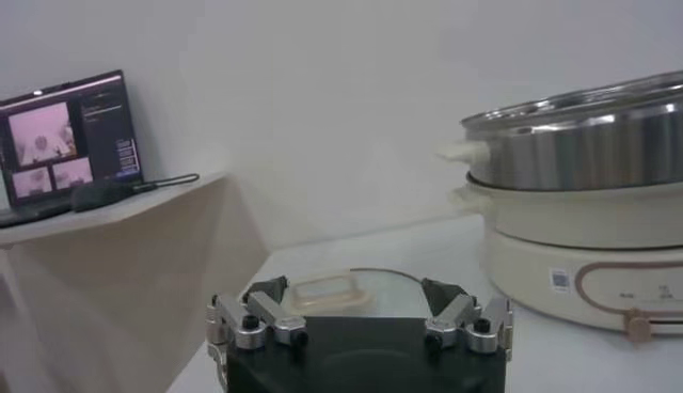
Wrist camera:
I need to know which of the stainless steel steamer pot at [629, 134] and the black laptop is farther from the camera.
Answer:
the black laptop
